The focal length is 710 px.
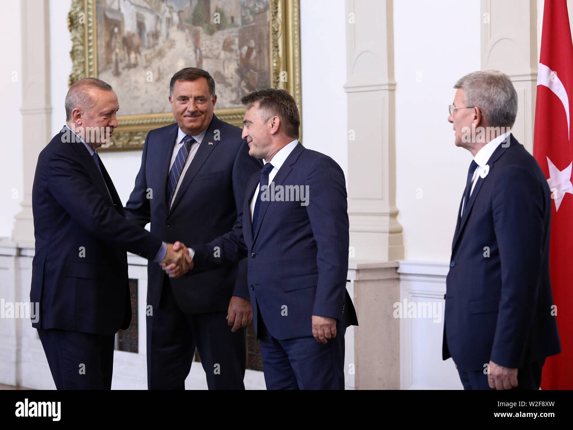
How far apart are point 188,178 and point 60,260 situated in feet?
2.67

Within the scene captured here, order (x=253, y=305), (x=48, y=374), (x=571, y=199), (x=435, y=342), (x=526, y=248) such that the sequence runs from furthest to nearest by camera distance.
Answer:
(x=48, y=374) → (x=435, y=342) → (x=571, y=199) → (x=253, y=305) → (x=526, y=248)

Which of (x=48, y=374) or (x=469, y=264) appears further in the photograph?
(x=48, y=374)

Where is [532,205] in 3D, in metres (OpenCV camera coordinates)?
(0.88, -0.03, 2.52)

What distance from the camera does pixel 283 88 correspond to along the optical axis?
560cm

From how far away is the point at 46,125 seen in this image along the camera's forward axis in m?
7.13

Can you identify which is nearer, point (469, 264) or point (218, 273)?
point (469, 264)

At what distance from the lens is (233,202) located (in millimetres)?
3806

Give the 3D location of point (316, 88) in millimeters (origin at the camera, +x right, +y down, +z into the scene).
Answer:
(234, -979, 5485)

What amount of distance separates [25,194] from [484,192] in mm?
5666

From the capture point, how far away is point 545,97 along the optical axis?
405 cm

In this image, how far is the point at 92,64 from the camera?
6.88 metres

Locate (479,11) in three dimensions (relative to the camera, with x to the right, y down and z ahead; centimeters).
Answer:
(127, -133, 463)

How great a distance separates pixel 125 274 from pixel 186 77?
3.59 feet

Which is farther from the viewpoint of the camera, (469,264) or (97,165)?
(97,165)

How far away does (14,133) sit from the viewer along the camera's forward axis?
746cm

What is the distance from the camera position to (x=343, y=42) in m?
5.32

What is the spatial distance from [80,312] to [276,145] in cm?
119

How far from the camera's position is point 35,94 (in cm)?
718

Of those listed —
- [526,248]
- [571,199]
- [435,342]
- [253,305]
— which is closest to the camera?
[526,248]

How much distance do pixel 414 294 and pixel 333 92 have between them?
65.0 inches

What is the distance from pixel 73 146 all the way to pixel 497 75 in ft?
6.36

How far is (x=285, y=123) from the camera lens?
326 cm
